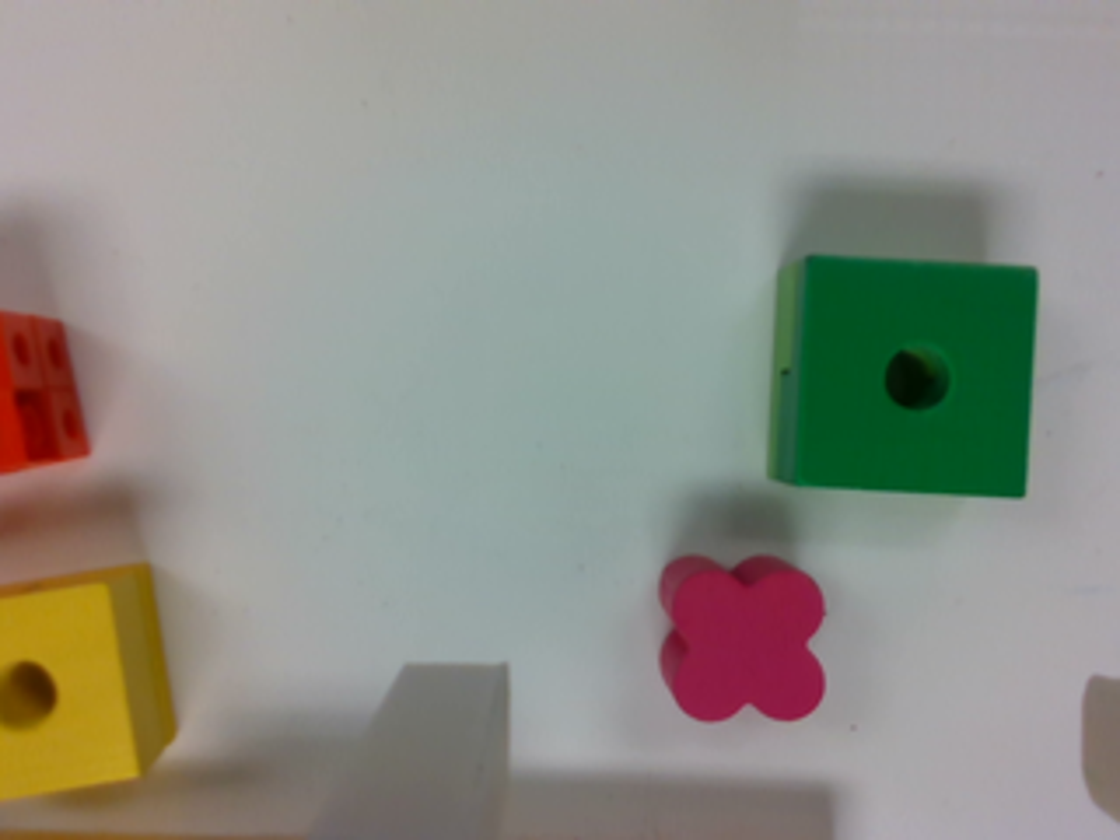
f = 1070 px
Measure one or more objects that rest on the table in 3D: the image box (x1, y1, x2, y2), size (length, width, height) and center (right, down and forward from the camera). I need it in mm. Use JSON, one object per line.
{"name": "red block", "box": [662, 556, 826, 721], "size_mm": [41, 40, 27], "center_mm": [47, 57, 290]}
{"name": "green block", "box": [770, 256, 1040, 497], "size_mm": [63, 58, 29], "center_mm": [89, -11, 289]}

